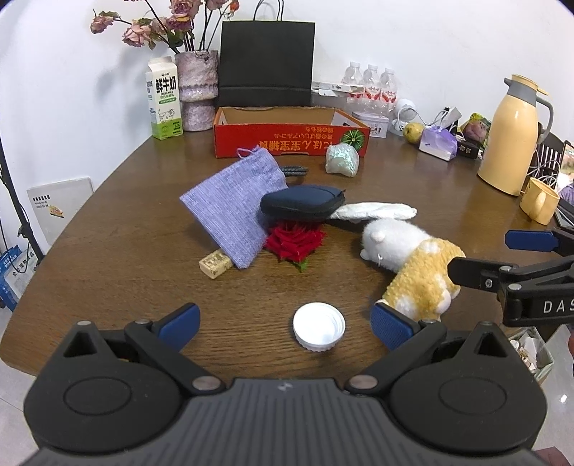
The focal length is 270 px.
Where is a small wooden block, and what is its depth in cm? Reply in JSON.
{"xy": [214, 264], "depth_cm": 25.5}
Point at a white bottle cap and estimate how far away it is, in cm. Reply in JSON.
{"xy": [318, 322], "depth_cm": 20.3}
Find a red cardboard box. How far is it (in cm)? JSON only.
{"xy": [283, 130], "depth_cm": 49.6}
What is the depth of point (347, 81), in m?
0.733
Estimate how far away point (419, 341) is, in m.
0.078
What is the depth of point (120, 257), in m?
0.272
